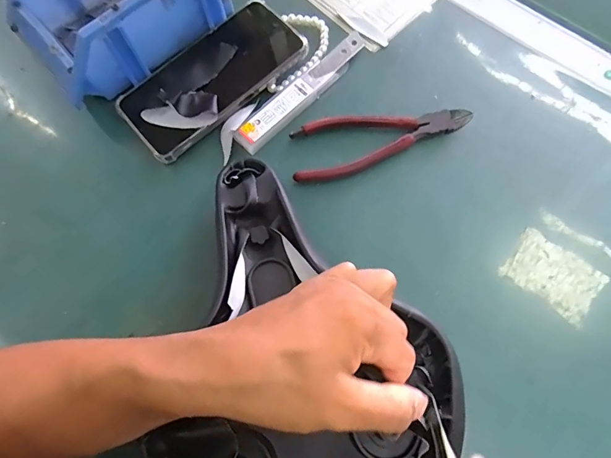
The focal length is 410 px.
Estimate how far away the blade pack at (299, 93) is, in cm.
36.2
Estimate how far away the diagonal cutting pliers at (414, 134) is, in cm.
34.6
